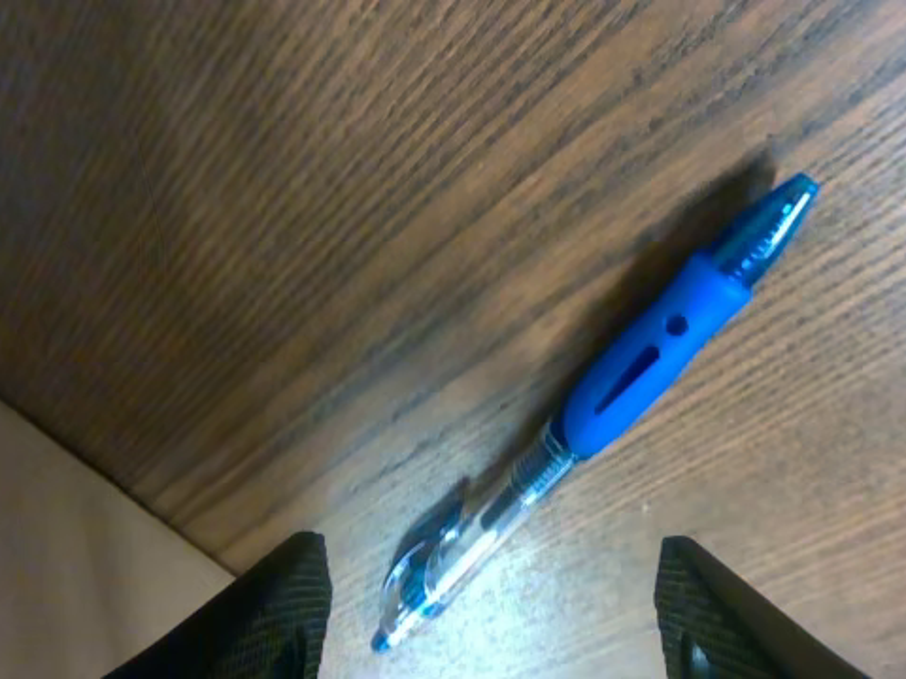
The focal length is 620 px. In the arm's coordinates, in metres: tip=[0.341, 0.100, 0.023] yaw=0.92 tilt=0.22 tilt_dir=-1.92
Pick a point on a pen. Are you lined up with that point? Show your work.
Pen: at (448, 546)
Spot straight below the gripper: (523, 459)
Gap right in the picture: about -0.016 m
Gap up in the picture: about -0.029 m
Picture right, in the arm's axes = (cos(yaw), sin(yaw)) = (cos(0.92), sin(0.92)) = (0.606, 0.796)
Picture up, in the arm's axes = (-sin(yaw), cos(yaw)) = (-0.796, 0.606)
Move = gap right * picture right + gap up * picture up = -0.016 * (0.606, 0.796) + (-0.029) * (-0.796, 0.606) = (0.013, -0.030) m
Goal = tip + move = (0.341, 0.100) + (0.013, -0.030) = (0.354, 0.070) m
Length of the move = sqrt(0.013^2 + (-0.030)^2) = 0.033 m
Lined up (within 0.02 m)? 0.033 >= 0.02, so no
